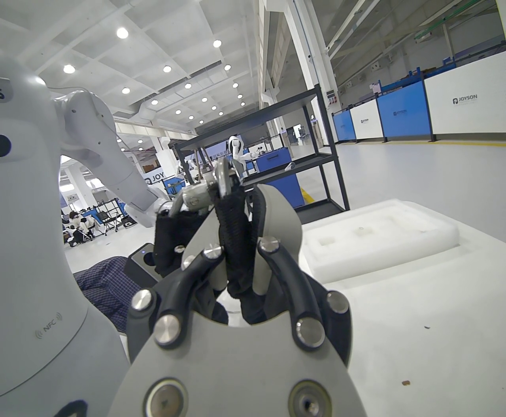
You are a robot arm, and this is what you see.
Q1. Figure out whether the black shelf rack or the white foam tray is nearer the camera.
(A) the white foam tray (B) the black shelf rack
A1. (A) the white foam tray

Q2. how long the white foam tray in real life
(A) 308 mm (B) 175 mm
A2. (A) 308 mm

